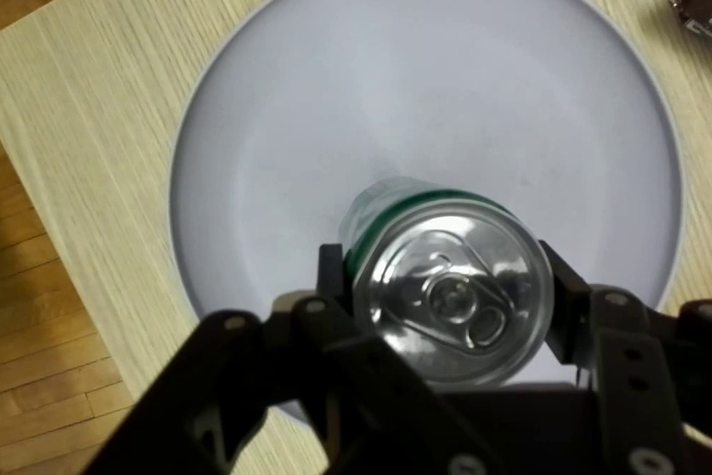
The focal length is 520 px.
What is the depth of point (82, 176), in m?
0.30
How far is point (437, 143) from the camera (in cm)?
27.7
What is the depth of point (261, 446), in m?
0.31
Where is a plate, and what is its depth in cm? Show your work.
Location: (446, 72)
Endpoints: (178, 144), (671, 132)
Apparent span = √((671 − 178)² + (144 − 132)²) = 493 px
Actual span ≈ 25.5 cm
Depth = focal length × actual span / apparent span = 520 × 25.5 / 493 = 26.9 cm
